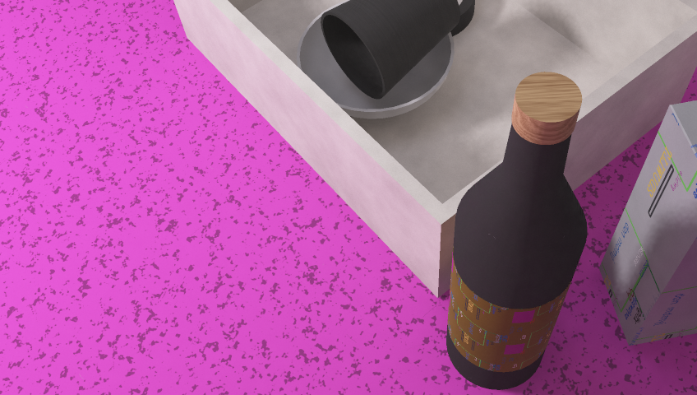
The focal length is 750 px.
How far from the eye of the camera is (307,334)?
61.5 cm

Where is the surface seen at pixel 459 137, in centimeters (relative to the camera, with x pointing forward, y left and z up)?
(70.5, -10.3, 5.6)

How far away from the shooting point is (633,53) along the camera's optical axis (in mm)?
696

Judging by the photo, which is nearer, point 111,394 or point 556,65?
point 111,394

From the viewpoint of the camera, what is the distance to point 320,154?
0.657 m

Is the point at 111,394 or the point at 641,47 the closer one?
the point at 111,394

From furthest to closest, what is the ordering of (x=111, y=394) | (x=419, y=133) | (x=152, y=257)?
(x=419, y=133) > (x=152, y=257) > (x=111, y=394)

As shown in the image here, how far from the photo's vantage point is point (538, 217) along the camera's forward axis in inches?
15.63

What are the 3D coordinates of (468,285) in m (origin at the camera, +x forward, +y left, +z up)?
(0.460, -0.073, -0.054)

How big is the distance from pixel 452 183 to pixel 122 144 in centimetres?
32.2

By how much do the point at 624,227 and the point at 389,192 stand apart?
0.572 feet

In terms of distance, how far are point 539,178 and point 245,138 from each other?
407 mm

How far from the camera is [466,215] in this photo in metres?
0.433

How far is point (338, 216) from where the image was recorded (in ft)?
2.210

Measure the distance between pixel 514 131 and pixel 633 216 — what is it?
214 millimetres

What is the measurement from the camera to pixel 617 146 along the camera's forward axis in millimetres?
664

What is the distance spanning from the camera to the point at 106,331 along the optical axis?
0.631 metres

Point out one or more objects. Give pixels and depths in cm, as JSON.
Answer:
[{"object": "bottle", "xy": [517, 242], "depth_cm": 40.8}, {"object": "cup", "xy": [385, 38], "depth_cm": 63.8}]
